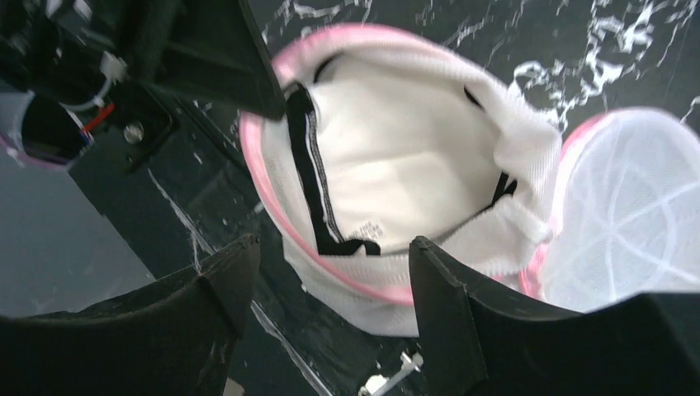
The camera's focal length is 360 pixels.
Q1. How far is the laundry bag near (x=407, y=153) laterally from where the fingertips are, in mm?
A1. right 47 millimeters

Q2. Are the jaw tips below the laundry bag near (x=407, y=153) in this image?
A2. yes

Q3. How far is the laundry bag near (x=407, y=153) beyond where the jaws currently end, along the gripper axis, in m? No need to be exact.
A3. 0.09 meters

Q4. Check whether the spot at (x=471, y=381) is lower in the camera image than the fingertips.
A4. yes

